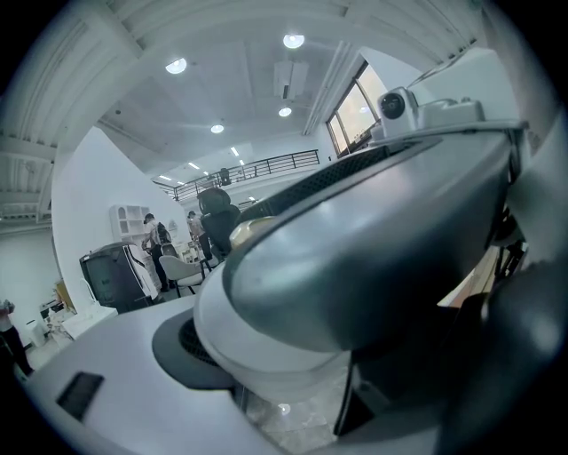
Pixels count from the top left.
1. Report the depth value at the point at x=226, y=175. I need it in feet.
20.1 ft
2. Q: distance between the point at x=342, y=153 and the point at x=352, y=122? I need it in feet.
4.4 ft
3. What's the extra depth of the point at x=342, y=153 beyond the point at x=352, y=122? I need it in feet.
4.0 ft
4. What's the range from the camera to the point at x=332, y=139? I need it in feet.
16.8 ft
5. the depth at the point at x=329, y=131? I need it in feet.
16.5 ft
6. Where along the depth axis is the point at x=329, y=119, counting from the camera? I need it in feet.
15.4 ft
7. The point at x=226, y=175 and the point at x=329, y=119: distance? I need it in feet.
17.8 ft
